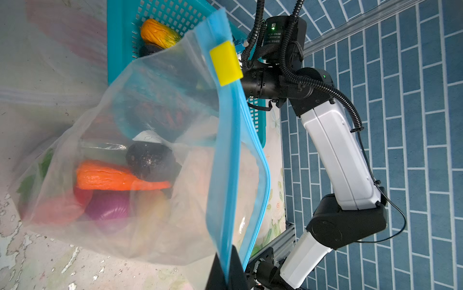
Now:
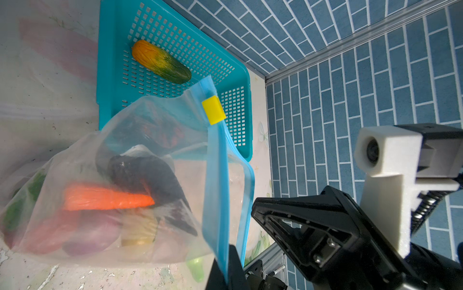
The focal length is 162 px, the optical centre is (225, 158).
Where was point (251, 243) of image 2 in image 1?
[262, 231]
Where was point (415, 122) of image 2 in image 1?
[446, 104]
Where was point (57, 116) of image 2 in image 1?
[70, 101]
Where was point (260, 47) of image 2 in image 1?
hidden
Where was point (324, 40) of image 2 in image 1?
[345, 14]
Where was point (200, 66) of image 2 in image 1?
hidden
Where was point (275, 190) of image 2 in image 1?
[286, 178]
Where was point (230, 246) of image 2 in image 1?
on the gripper
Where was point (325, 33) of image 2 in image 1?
[346, 6]
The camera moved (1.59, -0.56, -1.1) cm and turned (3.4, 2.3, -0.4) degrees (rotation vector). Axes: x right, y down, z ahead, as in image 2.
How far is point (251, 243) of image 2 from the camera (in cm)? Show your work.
In image 1: (262, 231)
Lens distortion: small, but non-square pixels can throw off triangulation
Depth by eye ≈ 60.9 cm
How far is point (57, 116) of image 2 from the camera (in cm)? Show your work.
In image 1: (70, 101)
Lens distortion: small
Corrected for the turn = (70, 101) rotated by (-3.4, -2.3, 0.4) degrees = (61, 108)
Parallax in y = 108 − 116 = -8 px, too small to triangulate
Depth by eye ≈ 26.2 cm
